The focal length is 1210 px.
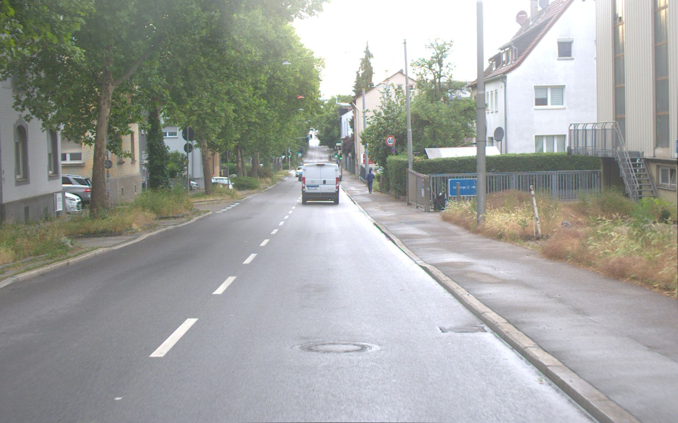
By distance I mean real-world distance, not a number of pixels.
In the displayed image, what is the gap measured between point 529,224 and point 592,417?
20.2m

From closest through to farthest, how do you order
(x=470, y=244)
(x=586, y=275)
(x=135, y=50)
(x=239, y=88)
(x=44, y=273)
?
1. (x=586, y=275)
2. (x=44, y=273)
3. (x=470, y=244)
4. (x=135, y=50)
5. (x=239, y=88)

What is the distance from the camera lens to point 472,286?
17.0m

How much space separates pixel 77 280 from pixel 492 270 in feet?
21.6

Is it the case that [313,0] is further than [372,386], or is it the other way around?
[313,0]

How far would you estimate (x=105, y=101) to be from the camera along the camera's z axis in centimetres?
3910

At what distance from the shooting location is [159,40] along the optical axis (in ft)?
121

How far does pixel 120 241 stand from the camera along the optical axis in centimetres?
2992

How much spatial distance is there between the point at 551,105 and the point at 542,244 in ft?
150

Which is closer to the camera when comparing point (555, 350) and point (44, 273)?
point (555, 350)

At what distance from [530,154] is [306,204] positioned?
12.4 metres

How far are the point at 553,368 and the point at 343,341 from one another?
2.70 metres

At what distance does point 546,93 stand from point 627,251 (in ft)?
175

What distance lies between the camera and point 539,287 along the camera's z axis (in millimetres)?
16339

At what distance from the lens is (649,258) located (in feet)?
53.2

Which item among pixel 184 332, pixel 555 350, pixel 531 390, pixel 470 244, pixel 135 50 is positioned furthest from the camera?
pixel 135 50

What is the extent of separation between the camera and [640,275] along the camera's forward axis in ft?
53.9

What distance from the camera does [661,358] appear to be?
9.87m

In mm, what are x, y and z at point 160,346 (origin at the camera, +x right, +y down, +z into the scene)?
(-1642, 1292, 11302)

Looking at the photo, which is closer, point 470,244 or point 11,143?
point 470,244

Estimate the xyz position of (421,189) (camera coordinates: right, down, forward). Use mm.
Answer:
(4190, -886, 60082)

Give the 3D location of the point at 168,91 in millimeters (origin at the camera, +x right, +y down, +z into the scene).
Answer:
(-6361, -4348, 45750)

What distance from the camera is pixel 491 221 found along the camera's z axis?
102ft
